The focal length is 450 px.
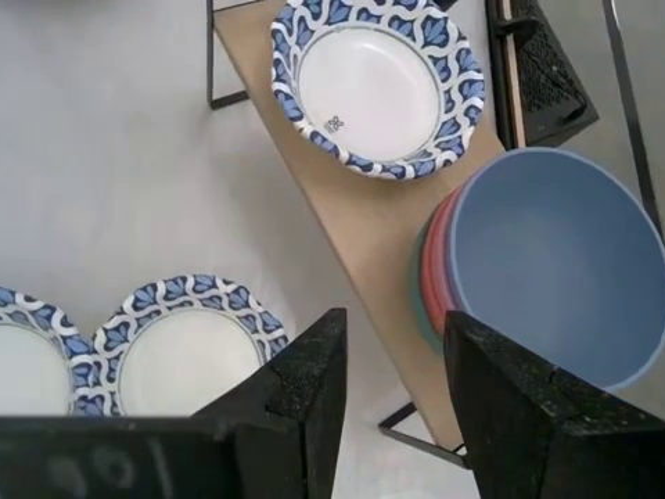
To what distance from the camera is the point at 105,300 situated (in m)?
0.445

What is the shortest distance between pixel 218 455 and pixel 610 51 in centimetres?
254.2

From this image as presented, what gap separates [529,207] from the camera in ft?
0.984

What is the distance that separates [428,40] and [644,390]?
1.724 meters

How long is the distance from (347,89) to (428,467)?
1.300 ft

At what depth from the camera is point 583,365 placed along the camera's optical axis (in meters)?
0.263

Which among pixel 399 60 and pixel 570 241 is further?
pixel 399 60

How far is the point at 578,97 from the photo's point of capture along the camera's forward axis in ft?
3.326

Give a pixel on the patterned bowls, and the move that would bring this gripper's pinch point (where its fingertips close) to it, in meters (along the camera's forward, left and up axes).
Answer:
(377, 83), offset (0.274, -0.022, 0.162)

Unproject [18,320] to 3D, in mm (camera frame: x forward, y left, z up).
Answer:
(393, 267, -61)

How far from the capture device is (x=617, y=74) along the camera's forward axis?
1.971 m

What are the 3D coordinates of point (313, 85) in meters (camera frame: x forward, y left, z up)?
(0.364, 0.014, 0.133)

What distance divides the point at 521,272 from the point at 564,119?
34.21 inches

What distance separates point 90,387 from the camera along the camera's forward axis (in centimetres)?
38.0

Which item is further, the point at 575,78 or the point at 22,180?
the point at 575,78

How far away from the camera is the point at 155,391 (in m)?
0.425

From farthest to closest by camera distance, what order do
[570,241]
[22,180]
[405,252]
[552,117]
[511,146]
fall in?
[552,117]
[511,146]
[22,180]
[405,252]
[570,241]

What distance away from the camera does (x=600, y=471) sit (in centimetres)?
4.5
